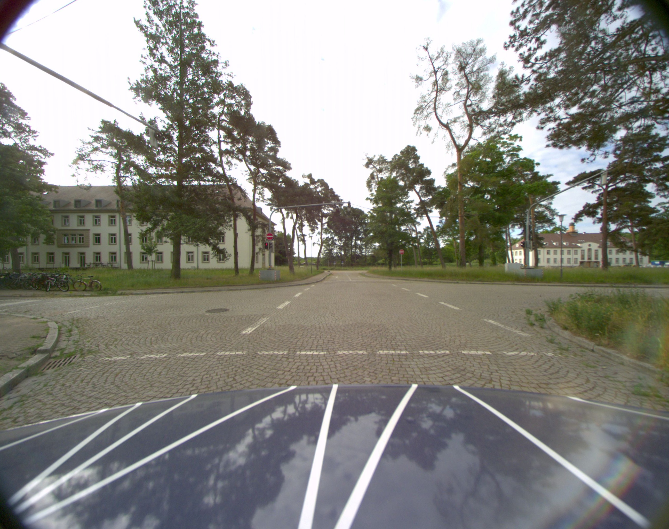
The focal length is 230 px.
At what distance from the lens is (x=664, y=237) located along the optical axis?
68.3ft

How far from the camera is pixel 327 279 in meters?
26.3

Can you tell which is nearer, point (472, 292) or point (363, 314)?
point (363, 314)

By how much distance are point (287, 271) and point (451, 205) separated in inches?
804

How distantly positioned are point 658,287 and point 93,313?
108ft

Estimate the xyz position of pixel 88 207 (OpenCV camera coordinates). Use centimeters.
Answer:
(-4754, -1155, 4522)

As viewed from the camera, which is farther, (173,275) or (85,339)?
(173,275)

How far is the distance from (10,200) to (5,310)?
13.7m

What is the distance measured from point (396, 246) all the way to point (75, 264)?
59.0 m

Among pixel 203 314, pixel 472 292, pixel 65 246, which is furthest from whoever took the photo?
pixel 65 246

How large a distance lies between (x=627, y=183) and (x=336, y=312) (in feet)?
129

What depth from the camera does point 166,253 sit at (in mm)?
43996

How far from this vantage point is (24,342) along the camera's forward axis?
17.0 feet

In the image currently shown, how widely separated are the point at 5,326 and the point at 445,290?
60.7 feet

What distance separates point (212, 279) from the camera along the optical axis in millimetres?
22186

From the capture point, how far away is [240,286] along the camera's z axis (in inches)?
673

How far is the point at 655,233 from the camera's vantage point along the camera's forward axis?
23534 millimetres

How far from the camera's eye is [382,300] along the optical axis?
35.4 ft

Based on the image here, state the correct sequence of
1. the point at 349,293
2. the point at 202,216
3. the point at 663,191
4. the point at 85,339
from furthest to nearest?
the point at 663,191 > the point at 202,216 > the point at 349,293 > the point at 85,339

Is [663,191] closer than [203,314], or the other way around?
[203,314]

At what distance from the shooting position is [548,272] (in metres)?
19.9

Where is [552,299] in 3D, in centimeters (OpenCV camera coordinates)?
(1025, 153, 1109)

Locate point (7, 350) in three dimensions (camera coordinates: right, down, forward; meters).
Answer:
(-6.60, 1.67, 4.72)
